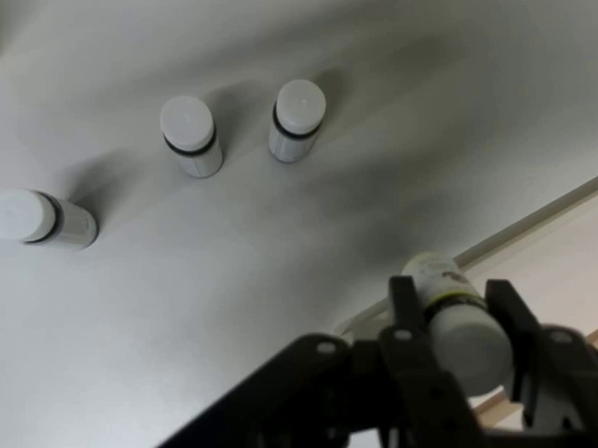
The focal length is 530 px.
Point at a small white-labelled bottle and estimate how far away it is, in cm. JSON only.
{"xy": [33, 218], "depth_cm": 21.3}
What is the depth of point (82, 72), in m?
0.289
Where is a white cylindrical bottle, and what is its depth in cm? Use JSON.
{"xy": [472, 345], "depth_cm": 14.0}
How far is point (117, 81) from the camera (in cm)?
29.3
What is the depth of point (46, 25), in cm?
28.6
